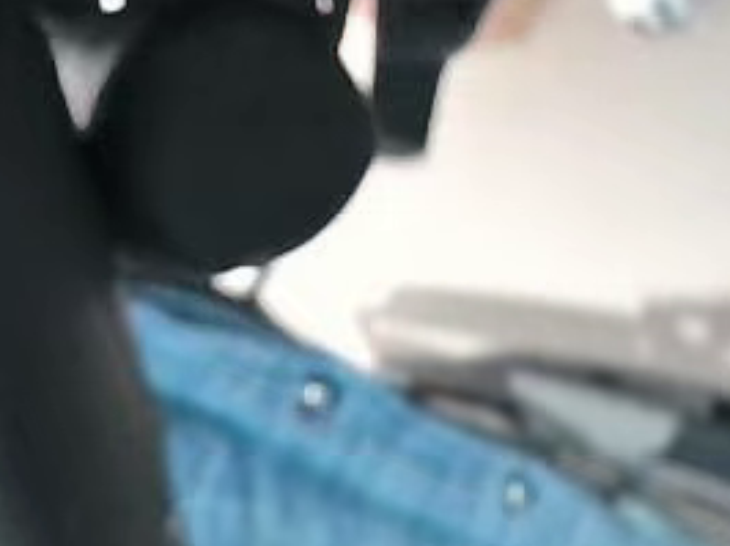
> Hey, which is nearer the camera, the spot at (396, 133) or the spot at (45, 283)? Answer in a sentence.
That would be the spot at (45, 283).
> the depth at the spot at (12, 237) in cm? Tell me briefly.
Approximately 6.3 cm.
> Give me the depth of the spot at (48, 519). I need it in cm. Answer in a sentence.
It's roughly 6.9 cm from the lens.
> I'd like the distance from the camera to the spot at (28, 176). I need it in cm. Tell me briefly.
Around 6.5 cm.
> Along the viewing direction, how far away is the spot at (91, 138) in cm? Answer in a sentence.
It's 7.9 cm away.
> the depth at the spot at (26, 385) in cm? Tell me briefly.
Somewhere near 6.5 cm.
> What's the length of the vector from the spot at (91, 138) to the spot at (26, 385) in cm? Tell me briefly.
About 2.7 cm.
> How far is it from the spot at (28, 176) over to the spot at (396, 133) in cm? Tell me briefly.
Estimated: 8.2 cm.
